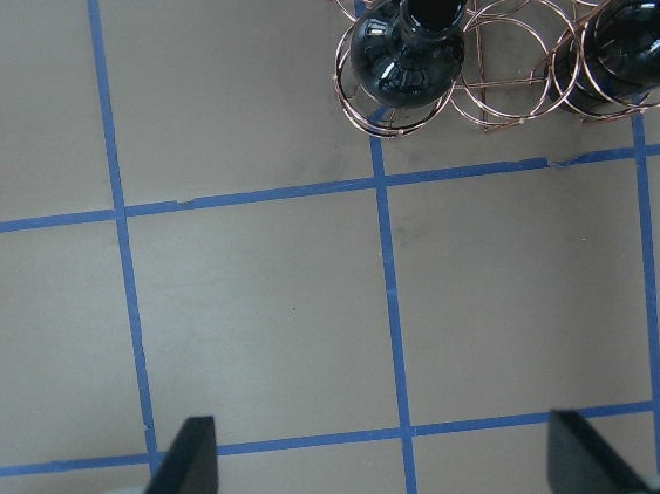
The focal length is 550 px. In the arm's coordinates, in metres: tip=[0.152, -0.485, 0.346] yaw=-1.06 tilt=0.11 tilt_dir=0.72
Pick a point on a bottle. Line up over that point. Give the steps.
Bottle: pixel (390, 71)
Going straight down, the gripper lands at: (361, 283)
Offset right in the picture: about 0.019 m
Offset up in the picture: about 0.146 m
Picture right, in the arm's axes = (cos(yaw), sin(yaw)) = (cos(-1.06), sin(-1.06)) = (0.489, -0.872)
Picture up, in the arm's axes = (-sin(yaw), cos(yaw)) = (0.872, 0.489)
Move = offset right * picture right + offset up * picture up = 0.019 * (0.489, -0.872) + 0.146 * (0.872, 0.489) = (0.137, 0.055) m
Goal = tip + move = (0.152, -0.485) + (0.137, 0.055) = (0.289, -0.430) m
Distance to move = sqrt(0.137^2 + 0.055^2) = 0.148 m
Lined up before the move (within 0.02 m)? 0.148 >= 0.02, so no
